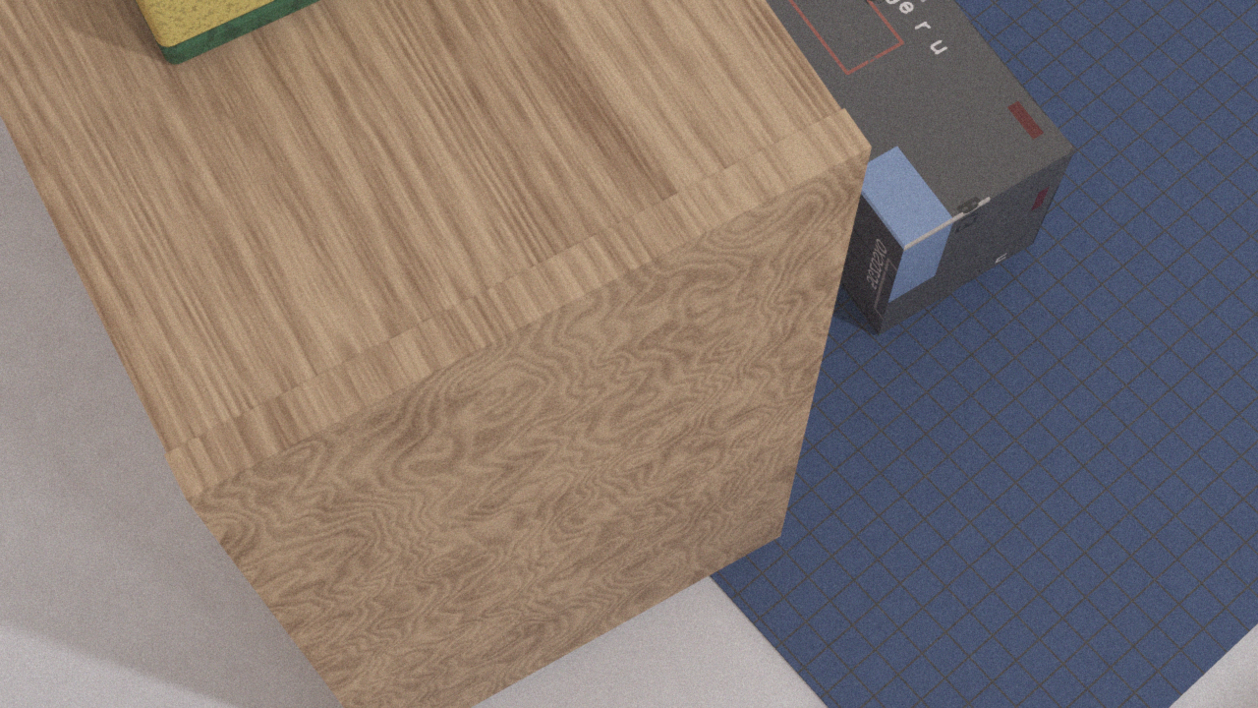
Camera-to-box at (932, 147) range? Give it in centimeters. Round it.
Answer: The distance from the camera to the box at (932, 147) comes out to 61 cm.
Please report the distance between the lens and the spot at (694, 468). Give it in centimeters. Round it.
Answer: The z-distance from the camera to the spot at (694, 468) is 51 cm.
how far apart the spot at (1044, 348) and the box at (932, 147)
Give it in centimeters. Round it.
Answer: As the crow flies, the spot at (1044, 348) to the box at (932, 147) is 10 cm.
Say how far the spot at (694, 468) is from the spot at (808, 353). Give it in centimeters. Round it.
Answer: The Euclidean distance from the spot at (694, 468) to the spot at (808, 353) measures 6 cm.
